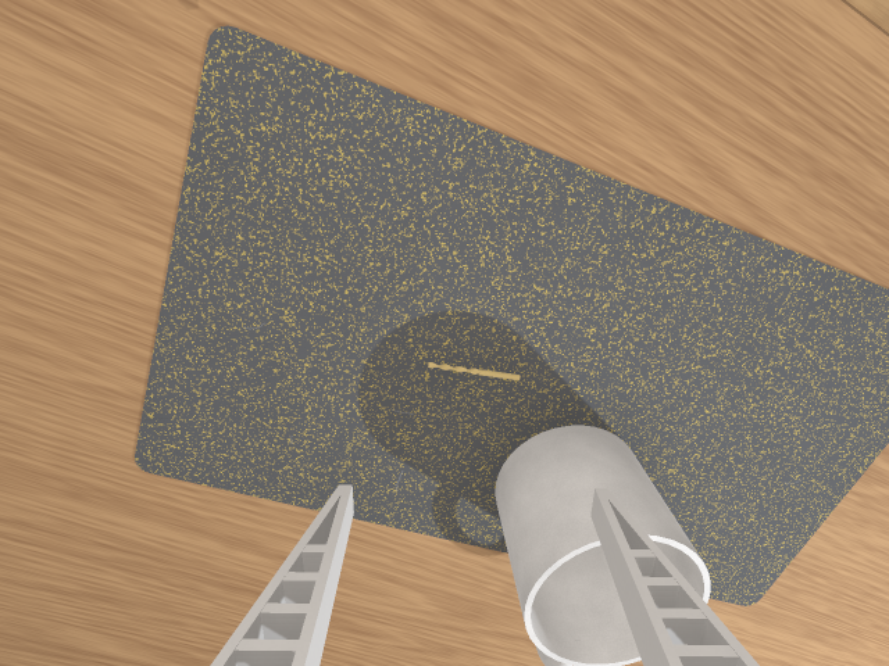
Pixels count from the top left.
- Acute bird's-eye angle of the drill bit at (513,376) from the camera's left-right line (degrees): 11°
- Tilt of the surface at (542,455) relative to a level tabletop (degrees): 90°
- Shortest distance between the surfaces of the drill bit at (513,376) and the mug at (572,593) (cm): 3.9 cm
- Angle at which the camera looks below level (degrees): 65°
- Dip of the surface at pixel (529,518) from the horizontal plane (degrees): 90°
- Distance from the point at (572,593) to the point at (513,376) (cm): 12.9 cm
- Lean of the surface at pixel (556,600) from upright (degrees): 0°
